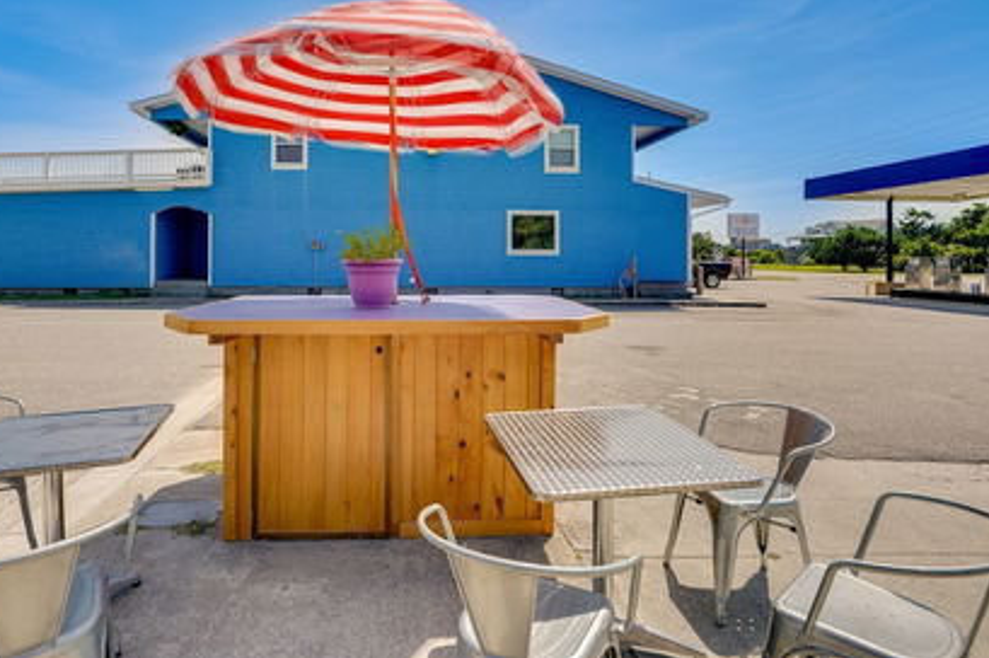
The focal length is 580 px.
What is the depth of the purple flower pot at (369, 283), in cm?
314.1
